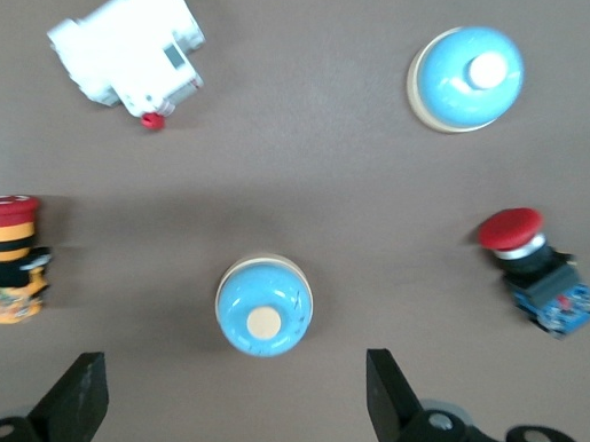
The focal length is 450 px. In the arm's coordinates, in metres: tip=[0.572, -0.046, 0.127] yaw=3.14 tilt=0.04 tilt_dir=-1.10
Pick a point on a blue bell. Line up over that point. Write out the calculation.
Blue bell: pixel (265, 307)
Spot straight below the gripper: (248, 282)
Offset right in the image: about 0.010 m
Offset up in the image: about -0.013 m
Image right, in the arm's axes = (cos(yaw), sin(yaw)) = (cos(3.14), sin(3.14)) = (-1.000, 0.002)
Image up, in the arm's axes = (-sin(yaw), cos(yaw)) = (-0.002, -1.000)
Move = offset right * image right + offset up * image up = 0.010 * (-1.000, 0.002) + (-0.013) * (-0.002, -1.000) = (-0.010, 0.013) m
New position = tip + move = (0.572, -0.046) + (-0.010, 0.013) = (0.562, -0.033) m
Distance to move = sqrt((-0.010)^2 + 0.013^2) = 0.016 m
Lined up before moving (within 0.02 m)? 0.016 < 0.02, so yes
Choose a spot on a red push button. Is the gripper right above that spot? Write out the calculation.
Red push button: pixel (535, 261)
Spot straight below the gripper: (248, 282)
Offset right in the image: about 0.174 m
Offset up in the image: about 0.010 m
Image right, in the arm's axes = (cos(yaw), sin(yaw)) = (cos(3.14), sin(3.14)) = (-1.000, 0.002)
Image up, in the arm's axes = (-sin(yaw), cos(yaw)) = (-0.002, -1.000)
Move = offset right * image right + offset up * image up = 0.174 * (-1.000, 0.002) + 0.010 * (-0.002, -1.000) = (-0.174, -0.010) m
New position = tip + move = (0.572, -0.046) + (-0.174, -0.010) = (0.398, -0.056) m
Distance to move = sqrt((-0.174)^2 + (-0.010)^2) = 0.174 m
Lined up (within 0.02 m)? 0.174 >= 0.02, so no
